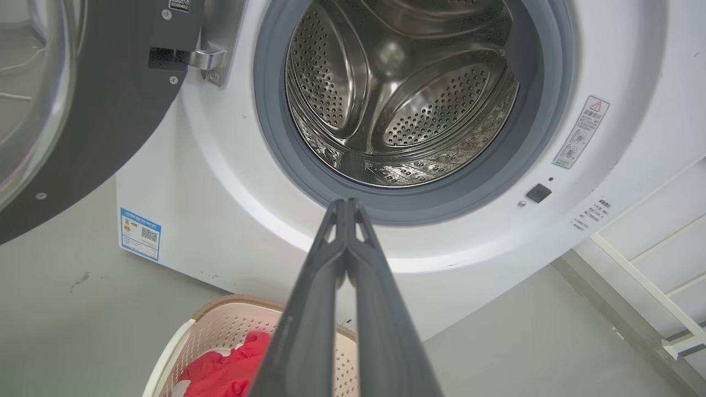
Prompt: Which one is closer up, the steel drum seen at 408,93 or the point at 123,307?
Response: the point at 123,307

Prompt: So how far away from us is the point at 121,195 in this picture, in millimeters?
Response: 404 mm

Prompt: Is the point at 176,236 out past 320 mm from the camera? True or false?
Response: true

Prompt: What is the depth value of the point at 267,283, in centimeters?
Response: 49.0 cm

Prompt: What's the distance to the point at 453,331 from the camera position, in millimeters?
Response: 751 mm

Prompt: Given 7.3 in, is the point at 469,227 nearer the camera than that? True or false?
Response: false

